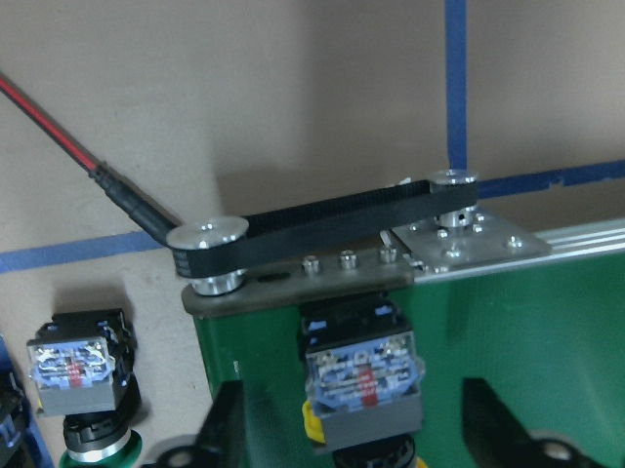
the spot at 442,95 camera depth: 212 millimeters
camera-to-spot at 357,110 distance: 209 millimeters
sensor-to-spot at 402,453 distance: 161 millimeters
